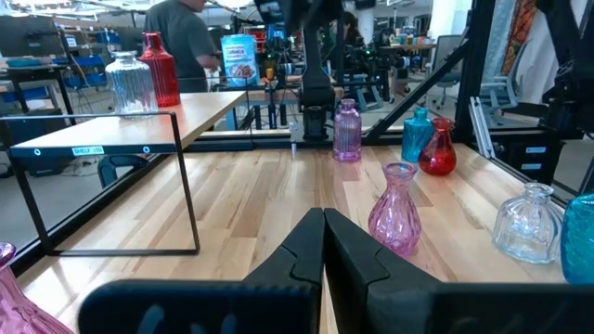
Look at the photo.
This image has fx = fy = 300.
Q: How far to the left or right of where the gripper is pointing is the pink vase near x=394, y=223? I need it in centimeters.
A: Right by 9.8 centimeters.
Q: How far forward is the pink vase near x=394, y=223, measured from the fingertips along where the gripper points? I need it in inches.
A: About 8.0 inches.
